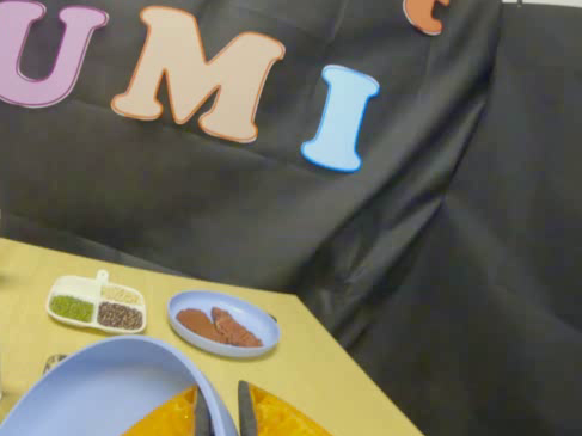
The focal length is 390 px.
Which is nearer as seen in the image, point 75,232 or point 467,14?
point 75,232

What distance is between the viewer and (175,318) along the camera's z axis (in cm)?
62.7

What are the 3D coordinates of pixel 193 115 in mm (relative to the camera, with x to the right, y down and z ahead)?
(-230, -289, 902)

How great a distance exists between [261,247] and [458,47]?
1036 millimetres

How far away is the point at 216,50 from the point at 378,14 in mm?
533

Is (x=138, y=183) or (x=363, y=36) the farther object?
(x=363, y=36)

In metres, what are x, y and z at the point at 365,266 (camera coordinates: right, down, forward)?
(0.221, 0.162, 1.133)

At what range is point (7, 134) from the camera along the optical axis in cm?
74.3

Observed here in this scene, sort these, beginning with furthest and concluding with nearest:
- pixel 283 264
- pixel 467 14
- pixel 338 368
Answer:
1. pixel 467 14
2. pixel 283 264
3. pixel 338 368

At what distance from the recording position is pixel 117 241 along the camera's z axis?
0.900 meters

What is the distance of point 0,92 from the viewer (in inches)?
28.05

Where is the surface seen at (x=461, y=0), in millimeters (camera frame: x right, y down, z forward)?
(670, -908, 1124)

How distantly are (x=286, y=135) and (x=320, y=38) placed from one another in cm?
34.3

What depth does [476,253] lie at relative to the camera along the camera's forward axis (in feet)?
3.539

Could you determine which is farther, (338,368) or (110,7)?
(110,7)

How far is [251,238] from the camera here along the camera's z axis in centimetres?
99.9

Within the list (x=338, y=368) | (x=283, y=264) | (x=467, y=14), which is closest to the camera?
(x=338, y=368)

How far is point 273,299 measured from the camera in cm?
89.4

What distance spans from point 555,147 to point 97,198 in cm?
127.4

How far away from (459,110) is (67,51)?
3.841 ft

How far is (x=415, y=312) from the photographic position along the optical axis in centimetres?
116.6

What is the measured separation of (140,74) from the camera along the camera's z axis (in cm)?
83.5

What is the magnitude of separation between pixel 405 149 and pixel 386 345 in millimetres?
703
